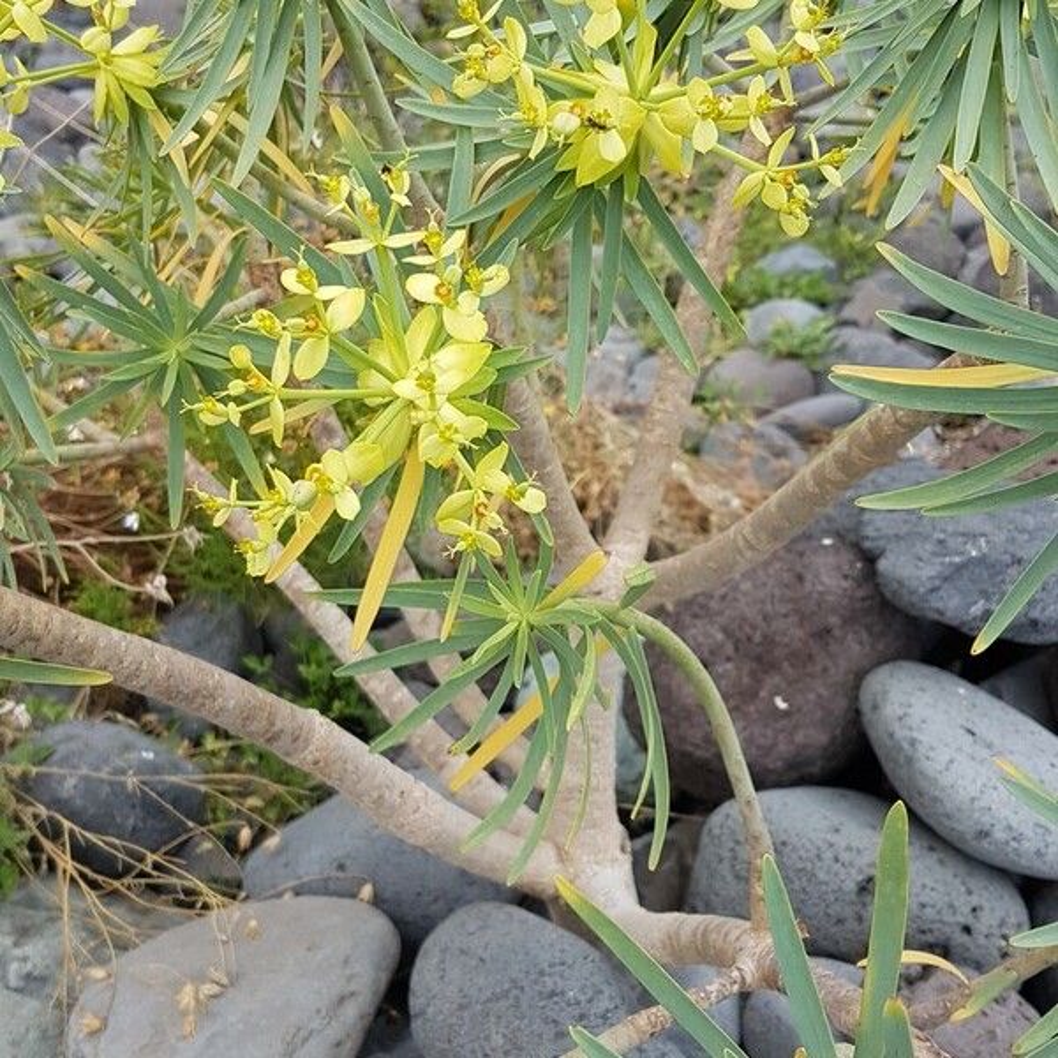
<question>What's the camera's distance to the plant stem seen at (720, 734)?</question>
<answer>76.9 centimetres</answer>
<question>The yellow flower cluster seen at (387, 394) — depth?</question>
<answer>57.2 centimetres</answer>
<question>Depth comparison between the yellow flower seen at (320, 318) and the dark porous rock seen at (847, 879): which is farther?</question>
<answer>The dark porous rock</answer>
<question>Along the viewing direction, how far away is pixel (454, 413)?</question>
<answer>55.6 centimetres</answer>
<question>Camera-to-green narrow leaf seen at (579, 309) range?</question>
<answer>62.6 centimetres</answer>
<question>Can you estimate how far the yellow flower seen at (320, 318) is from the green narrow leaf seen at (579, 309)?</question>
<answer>10.0 centimetres</answer>
